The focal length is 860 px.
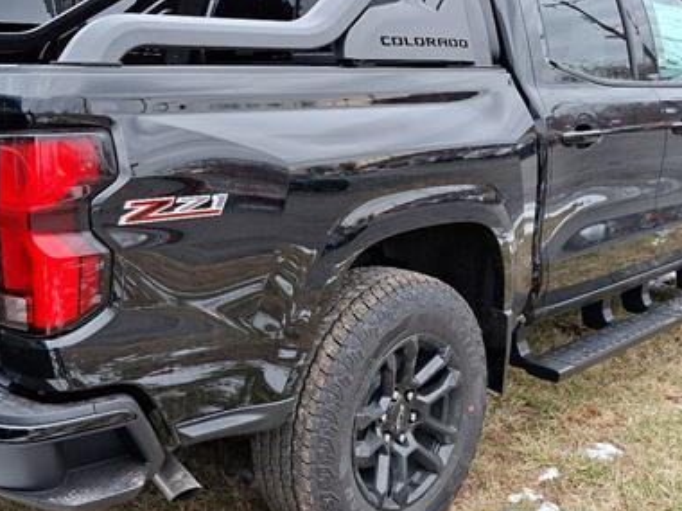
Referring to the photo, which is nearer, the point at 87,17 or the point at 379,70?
the point at 379,70

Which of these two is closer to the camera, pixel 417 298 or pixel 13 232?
pixel 13 232

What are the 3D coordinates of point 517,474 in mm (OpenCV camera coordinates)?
(650, 809, 3255)

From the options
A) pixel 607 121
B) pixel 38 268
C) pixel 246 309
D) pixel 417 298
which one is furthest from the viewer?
pixel 607 121

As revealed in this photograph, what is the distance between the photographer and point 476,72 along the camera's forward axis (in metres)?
2.94

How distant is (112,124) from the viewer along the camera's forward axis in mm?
1908

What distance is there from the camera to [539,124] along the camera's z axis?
3.11m

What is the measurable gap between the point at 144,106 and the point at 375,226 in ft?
2.69

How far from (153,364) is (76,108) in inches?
24.6

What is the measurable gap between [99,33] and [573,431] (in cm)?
253

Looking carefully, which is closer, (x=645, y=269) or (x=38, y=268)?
(x=38, y=268)

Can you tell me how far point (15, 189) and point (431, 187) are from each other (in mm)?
1294

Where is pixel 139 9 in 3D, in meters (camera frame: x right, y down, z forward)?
(-1.01, -1.23, 4.22)

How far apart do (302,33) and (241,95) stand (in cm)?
34

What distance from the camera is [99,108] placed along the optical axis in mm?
1884

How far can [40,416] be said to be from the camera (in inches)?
73.7

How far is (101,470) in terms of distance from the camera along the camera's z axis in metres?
2.02

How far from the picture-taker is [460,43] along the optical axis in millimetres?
2954

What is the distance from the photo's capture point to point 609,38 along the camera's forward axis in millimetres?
3652

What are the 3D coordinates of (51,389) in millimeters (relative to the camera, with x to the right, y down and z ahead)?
(-655, 305, 1915)

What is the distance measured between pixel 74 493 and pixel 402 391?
1120 mm

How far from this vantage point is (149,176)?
1950 millimetres

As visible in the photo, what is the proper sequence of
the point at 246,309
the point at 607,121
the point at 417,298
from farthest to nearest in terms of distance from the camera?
the point at 607,121 → the point at 417,298 → the point at 246,309
